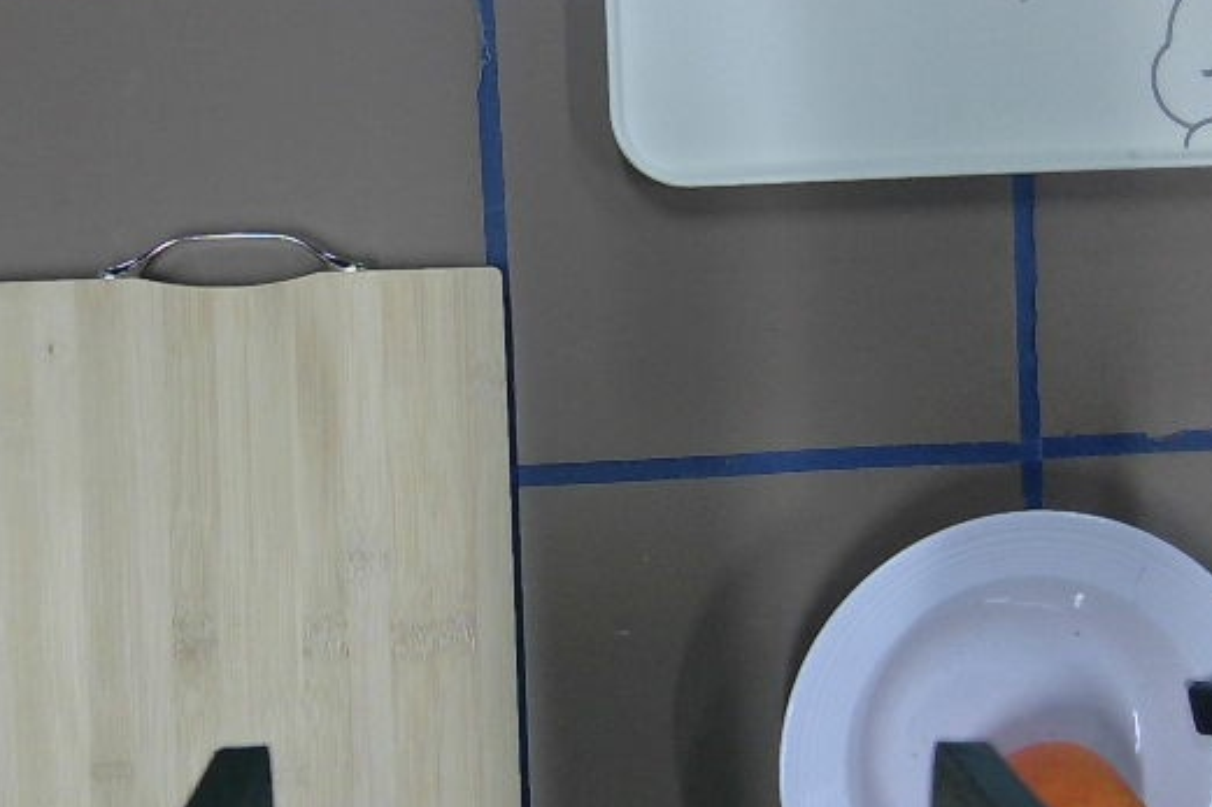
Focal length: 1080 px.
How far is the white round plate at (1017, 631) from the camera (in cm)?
49.6
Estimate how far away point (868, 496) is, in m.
0.493
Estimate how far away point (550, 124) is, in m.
0.485
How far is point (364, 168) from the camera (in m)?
0.483
